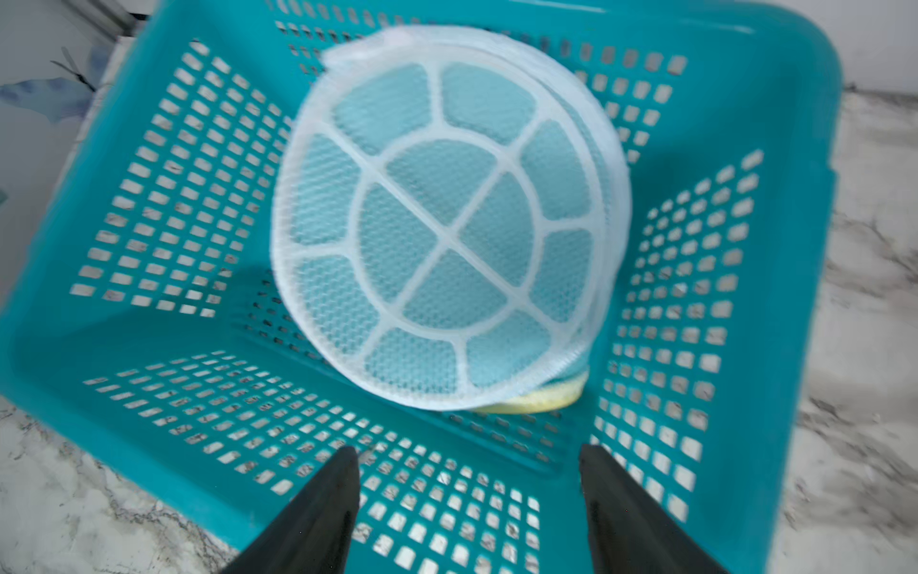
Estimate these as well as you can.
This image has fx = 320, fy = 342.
To line up with the rectangular teal slotted plastic basket at column 149, row 343, the gripper must shift left.
